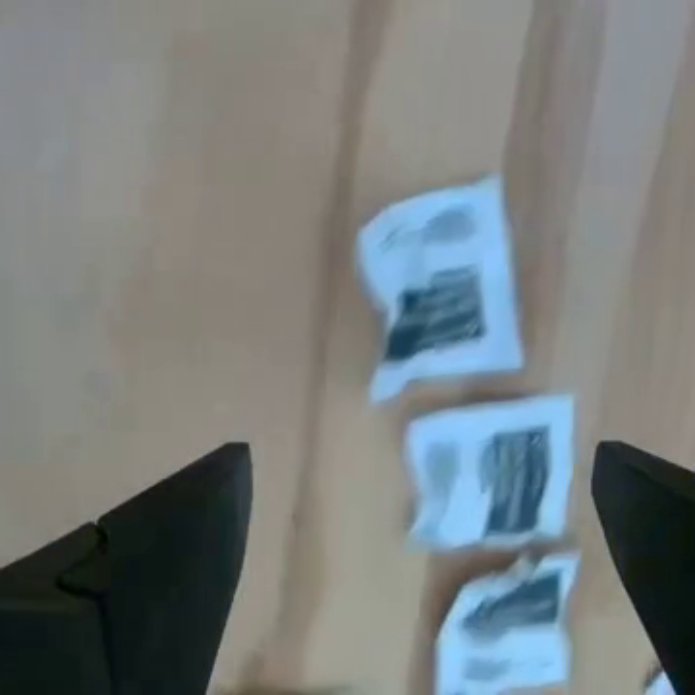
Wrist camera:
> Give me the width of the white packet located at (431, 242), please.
around 4.2 cm
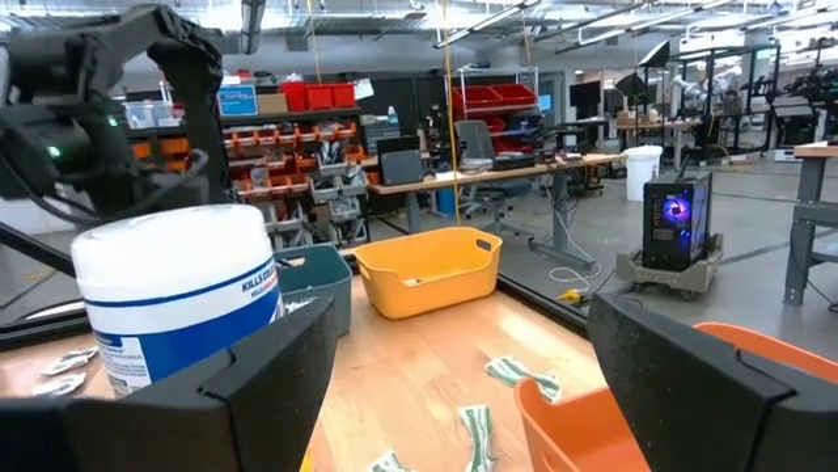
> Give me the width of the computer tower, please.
around 36.9 cm
